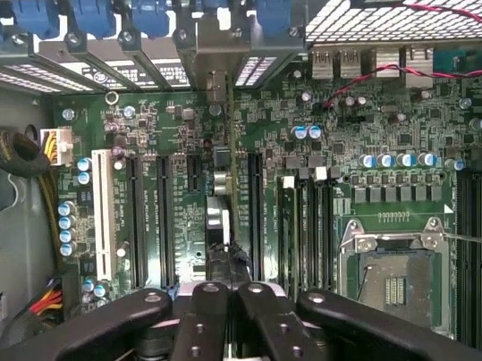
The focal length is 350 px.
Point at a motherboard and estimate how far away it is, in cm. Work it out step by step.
Location: (340, 188)
Edge pixels: (60, 177), (458, 204)
Size in the image = √((458 - 60)² + (204 - 177)²) = 399 px
True size ≈ 27.5 cm
Distance = focal length × true size / size in the image = 350 × 27.5 / 399 = 24.1 cm
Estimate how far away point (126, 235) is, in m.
0.241
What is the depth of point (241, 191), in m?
0.241
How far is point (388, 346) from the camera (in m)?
0.083
